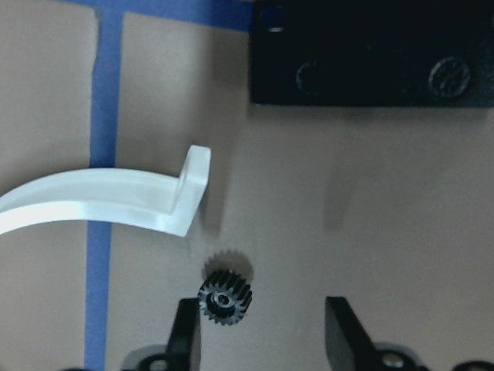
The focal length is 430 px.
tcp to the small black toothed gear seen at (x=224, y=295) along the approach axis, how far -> 2.6 centimeters ahead.
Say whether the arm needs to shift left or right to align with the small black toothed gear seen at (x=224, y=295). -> Left for the small black toothed gear seen at (x=224, y=295).
